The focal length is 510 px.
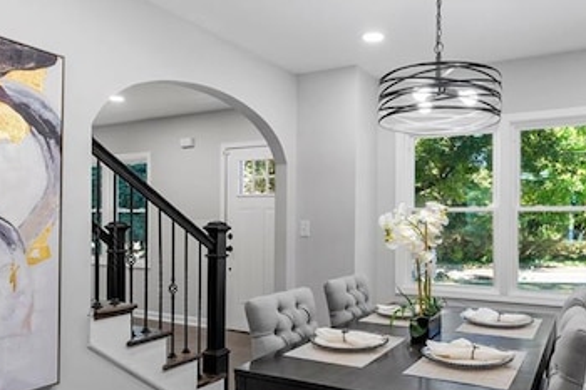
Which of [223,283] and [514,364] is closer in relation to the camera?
[514,364]

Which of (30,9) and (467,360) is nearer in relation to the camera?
(467,360)

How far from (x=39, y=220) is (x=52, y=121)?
485 millimetres

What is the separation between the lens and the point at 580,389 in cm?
152

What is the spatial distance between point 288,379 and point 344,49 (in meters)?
2.80

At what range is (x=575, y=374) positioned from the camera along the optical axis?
1528 millimetres

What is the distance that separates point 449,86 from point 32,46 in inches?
77.3

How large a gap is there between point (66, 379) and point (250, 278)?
3303 millimetres

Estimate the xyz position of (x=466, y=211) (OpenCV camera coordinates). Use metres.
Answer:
(1.50, 0.15, 4.31)

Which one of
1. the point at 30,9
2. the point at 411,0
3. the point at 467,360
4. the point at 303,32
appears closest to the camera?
the point at 467,360

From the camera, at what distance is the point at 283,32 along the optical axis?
360 cm

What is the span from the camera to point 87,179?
2.82m

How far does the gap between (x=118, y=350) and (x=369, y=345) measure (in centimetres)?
157

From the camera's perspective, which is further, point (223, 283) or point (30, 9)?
point (223, 283)

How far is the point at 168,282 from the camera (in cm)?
649

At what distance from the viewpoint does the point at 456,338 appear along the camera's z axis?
7.61 feet

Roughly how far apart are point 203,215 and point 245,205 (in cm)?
62

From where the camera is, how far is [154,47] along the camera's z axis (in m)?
3.21

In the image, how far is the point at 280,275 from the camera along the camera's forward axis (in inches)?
175

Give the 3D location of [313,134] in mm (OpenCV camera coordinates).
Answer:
(191, -517, 4452)

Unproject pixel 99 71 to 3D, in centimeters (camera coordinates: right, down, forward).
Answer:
(-103, -66, 286)

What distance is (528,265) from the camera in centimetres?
402

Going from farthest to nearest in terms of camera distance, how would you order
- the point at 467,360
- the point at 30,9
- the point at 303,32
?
the point at 303,32 > the point at 30,9 > the point at 467,360
